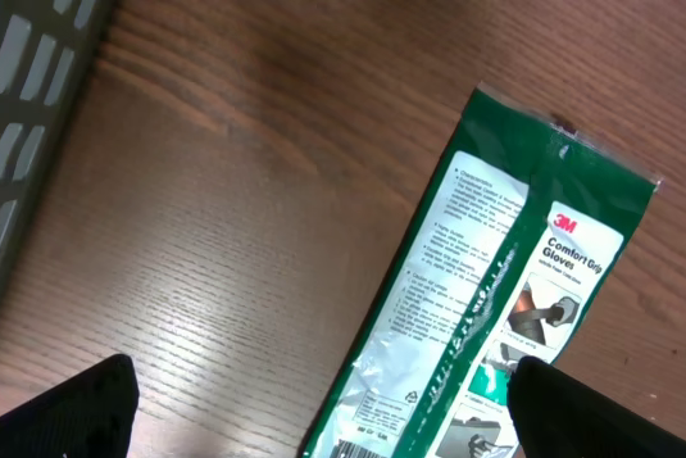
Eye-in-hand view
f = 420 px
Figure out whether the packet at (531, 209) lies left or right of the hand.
Right

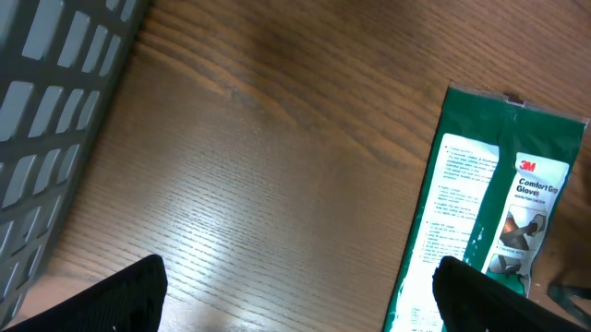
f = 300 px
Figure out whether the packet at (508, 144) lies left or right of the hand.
Right

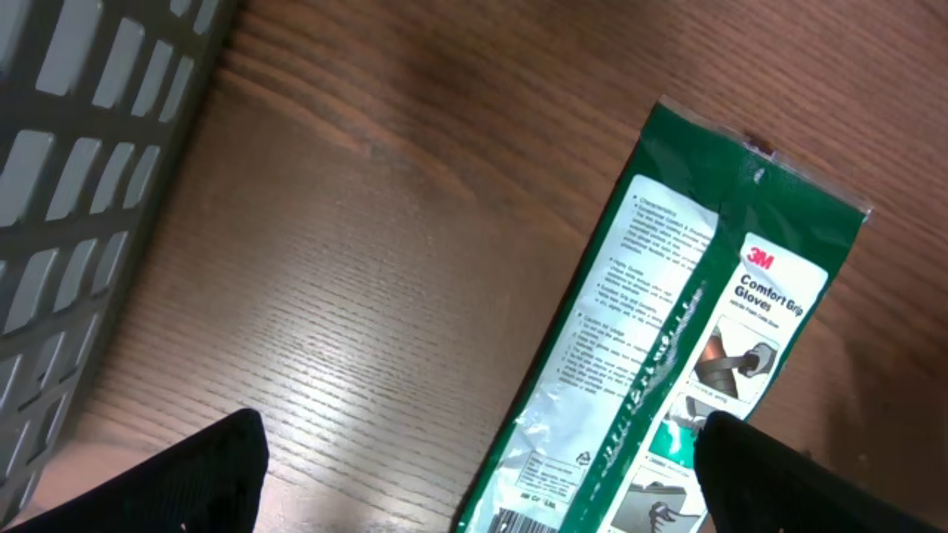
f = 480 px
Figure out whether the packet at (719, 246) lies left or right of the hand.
Right

